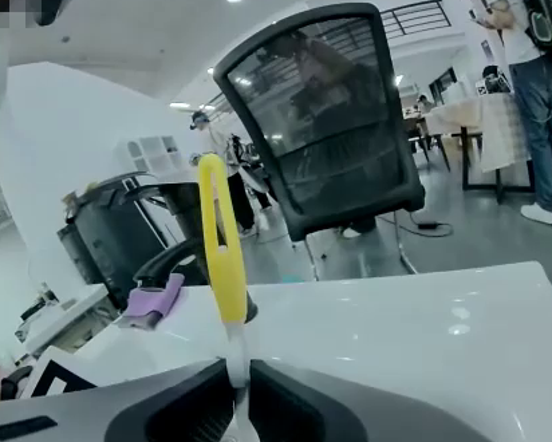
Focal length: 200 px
[request] Determine the distance from the surface at (160, 381) to the brush shaft near (236, 366).
[1] 6 centimetres [2] 4 centimetres
[reply] [2] 4 centimetres
[request] Determine the distance from the surface at (174, 135) to the surface at (350, 97).
[1] 356 centimetres [2] 246 centimetres
[reply] [1] 356 centimetres
[request] Determine the distance from the surface at (283, 114) to the surface at (363, 197).
[1] 35 centimetres [2] 19 centimetres
[reply] [1] 35 centimetres
[request] Determine the distance from the surface at (271, 157) to the surface at (256, 300).
[1] 30 centimetres [2] 52 centimetres
[reply] [2] 52 centimetres
[request] Say whether the surface at (350, 97) sits closer to the lens than the brush shaft near (236, 366) does.
[1] No [2] Yes
[reply] [1] No
[request] I want to know how far the surface at (174, 135) is from the camera.
[1] 328 centimetres [2] 195 centimetres
[reply] [1] 328 centimetres
